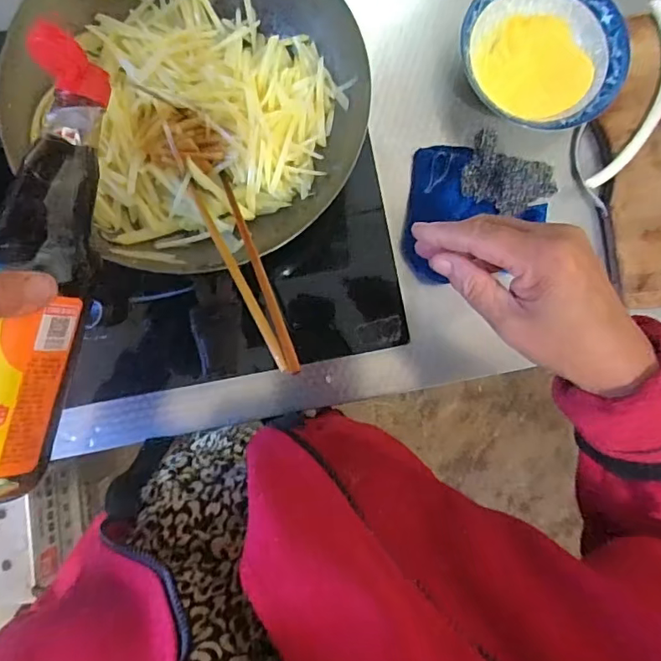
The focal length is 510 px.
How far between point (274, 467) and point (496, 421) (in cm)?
109.6

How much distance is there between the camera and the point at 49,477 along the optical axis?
102.2 cm

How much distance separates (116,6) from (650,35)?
583 millimetres

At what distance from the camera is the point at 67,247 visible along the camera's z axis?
0.273 meters

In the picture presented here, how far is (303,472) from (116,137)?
0.326 metres

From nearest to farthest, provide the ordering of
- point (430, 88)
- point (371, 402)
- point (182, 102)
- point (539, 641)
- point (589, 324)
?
1. point (539, 641)
2. point (589, 324)
3. point (182, 102)
4. point (430, 88)
5. point (371, 402)

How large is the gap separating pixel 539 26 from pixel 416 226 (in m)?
0.416

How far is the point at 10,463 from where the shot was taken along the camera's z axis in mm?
270

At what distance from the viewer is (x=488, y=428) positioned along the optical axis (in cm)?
131.8

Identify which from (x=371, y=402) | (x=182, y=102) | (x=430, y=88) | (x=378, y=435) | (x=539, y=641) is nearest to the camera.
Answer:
(x=539, y=641)

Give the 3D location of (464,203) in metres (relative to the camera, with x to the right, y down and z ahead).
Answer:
(0.142, -0.139, 0.537)

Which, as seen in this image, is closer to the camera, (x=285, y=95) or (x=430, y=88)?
(x=285, y=95)

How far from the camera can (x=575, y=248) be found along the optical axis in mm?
264

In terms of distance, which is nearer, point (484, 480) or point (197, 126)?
point (197, 126)

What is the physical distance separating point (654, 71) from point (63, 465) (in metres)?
1.170

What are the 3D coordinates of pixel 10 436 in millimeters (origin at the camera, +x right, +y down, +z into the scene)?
(-168, 54, 266)

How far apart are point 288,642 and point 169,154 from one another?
1.224 feet

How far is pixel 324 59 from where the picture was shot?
17.63 inches

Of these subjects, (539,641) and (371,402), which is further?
(371,402)

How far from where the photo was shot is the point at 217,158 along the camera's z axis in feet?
1.452

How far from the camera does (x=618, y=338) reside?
0.285 metres

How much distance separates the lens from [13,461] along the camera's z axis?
0.890ft

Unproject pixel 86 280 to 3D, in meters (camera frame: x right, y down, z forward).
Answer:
(-0.141, -0.030, 0.284)
